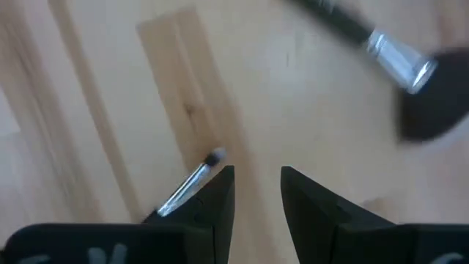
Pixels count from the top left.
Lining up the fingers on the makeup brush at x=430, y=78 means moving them 0.112 m to the right and 0.036 m up.
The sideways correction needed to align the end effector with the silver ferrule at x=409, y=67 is 0.098 m to the right.
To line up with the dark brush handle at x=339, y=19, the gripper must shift right.
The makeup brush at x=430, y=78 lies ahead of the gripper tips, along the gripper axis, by 0.055 m.
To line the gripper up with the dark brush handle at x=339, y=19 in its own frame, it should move 0.052 m to the right and 0.070 m up.
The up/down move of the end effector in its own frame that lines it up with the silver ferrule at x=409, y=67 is 0.043 m up.
